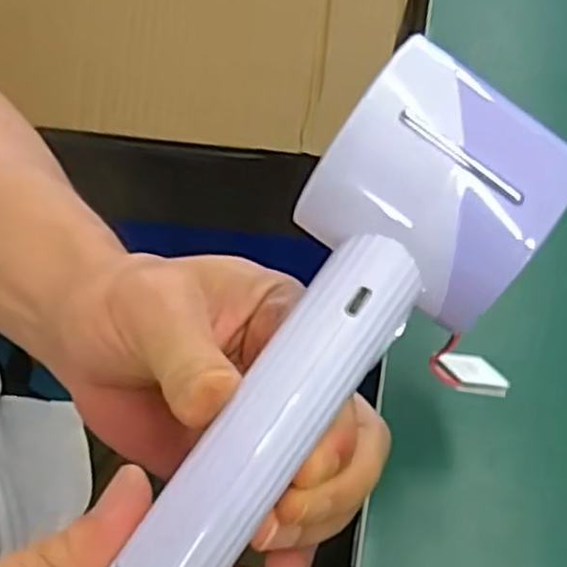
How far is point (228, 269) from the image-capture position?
27.0cm

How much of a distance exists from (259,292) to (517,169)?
0.340 ft

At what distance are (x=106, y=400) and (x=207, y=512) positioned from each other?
103mm

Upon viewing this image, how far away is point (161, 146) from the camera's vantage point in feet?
1.821

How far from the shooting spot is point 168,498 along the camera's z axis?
19.6 cm

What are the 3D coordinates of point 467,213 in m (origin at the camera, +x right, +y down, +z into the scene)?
(0.047, -0.017, 0.189)

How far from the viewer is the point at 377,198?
20.4 cm

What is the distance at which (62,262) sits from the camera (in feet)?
0.996

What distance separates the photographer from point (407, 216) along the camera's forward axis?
0.202 meters

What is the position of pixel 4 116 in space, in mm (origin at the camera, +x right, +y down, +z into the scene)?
(-130, -77, 376)

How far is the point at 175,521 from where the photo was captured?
0.194 m

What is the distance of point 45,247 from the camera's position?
31.0cm

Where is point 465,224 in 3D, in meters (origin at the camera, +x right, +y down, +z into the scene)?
(0.047, -0.014, 0.192)

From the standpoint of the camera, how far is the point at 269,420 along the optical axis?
0.195 meters
